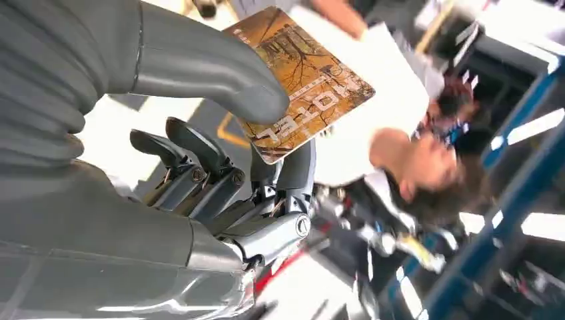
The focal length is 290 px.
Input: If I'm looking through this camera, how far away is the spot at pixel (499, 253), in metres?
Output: 2.653
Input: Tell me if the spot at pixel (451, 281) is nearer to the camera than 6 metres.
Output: yes
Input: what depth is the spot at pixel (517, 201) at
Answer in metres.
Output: 2.745
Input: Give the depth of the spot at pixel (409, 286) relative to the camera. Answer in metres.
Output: 2.885
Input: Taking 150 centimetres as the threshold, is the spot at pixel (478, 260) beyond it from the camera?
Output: yes
